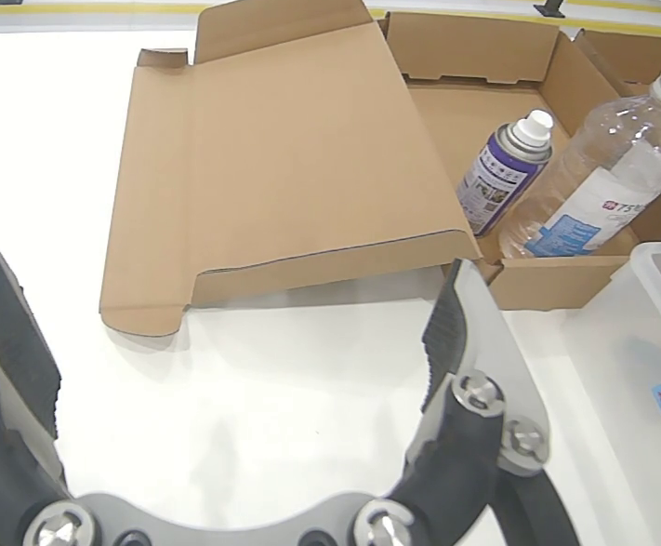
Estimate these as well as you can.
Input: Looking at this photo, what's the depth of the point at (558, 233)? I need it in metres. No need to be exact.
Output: About 0.38 metres.
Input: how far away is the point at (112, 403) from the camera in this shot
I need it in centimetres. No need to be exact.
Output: About 27 centimetres.
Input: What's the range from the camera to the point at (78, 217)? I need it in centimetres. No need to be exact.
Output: About 34 centimetres.
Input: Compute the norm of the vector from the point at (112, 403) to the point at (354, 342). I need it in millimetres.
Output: About 175 millimetres.
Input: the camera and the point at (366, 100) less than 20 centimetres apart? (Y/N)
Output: N.
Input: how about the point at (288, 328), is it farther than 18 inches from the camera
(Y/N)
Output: N.
